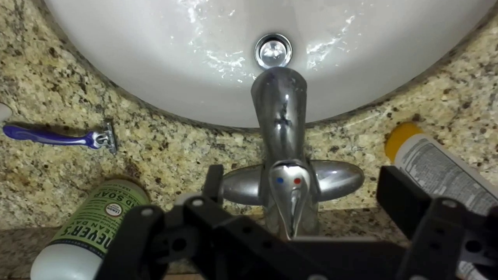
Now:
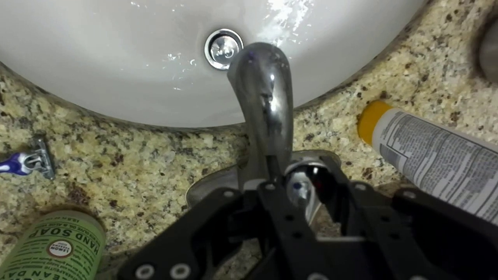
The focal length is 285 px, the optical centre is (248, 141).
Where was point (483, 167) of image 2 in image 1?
[482, 211]
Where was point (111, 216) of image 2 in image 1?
[156, 190]
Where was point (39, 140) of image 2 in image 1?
[108, 123]
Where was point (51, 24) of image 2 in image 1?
[125, 32]
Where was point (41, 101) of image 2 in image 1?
[111, 93]
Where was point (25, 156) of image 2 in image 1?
[97, 134]
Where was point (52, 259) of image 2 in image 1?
[106, 217]
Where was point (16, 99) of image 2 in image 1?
[95, 90]
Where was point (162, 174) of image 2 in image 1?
[198, 163]
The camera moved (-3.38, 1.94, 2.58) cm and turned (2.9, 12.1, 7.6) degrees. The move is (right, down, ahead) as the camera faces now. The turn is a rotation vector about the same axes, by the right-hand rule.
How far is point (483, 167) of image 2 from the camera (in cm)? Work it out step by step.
In image 1: (482, 211)
Lens distortion: small
Without the rotation = (482, 211) rotated by (-2.9, -12.1, -7.6) degrees = (404, 192)
Disparity in x = 404 - 483 = -79 px
Pixels from centre = 404 - 248 = 156 px
Depth = (focal length * move right - pixels from centre * move ahead) / disparity = (285 * (-3.38) - 156 * 2.58) / (-79) = (-963.3 - 402.48) / (-79) = -1365.78 / (-79) = 17.3 cm
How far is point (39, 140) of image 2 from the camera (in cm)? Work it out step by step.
In image 1: (108, 123)
Lens distortion: small
Without the rotation = (108, 123) rotated by (-2.9, -12.1, -7.6) degrees = (23, 162)
Disparity in y = 162 - 140 = 22 px
Pixels from centre = 162 - 141 = 21 px
Depth = (focal length * move down - pixels from centre * move ahead) / disparity = (285 * 1.94 - 21 * 2.58) / 22 = (552.9 - 54.18) / 22 = 498.72 / 22 = 22.7 cm
